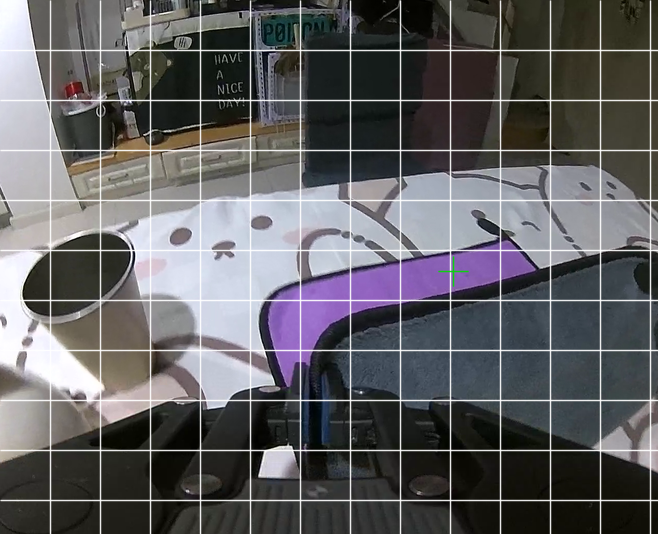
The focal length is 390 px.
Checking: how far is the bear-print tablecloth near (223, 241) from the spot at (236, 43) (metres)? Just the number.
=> 1.6
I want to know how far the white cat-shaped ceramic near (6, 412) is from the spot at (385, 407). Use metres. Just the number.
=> 0.2
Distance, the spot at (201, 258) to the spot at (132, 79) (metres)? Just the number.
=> 1.7
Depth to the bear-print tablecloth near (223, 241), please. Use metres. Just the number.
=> 0.4
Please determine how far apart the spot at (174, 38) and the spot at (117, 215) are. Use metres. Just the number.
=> 0.9
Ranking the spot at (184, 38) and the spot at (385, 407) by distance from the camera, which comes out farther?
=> spot at (184, 38)
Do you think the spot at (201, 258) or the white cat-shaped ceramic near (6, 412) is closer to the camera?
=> white cat-shaped ceramic near (6, 412)
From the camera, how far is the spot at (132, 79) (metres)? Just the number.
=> 1.5
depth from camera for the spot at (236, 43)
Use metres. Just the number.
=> 1.6
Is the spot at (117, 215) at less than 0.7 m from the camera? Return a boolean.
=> false
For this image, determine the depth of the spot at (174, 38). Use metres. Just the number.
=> 1.5
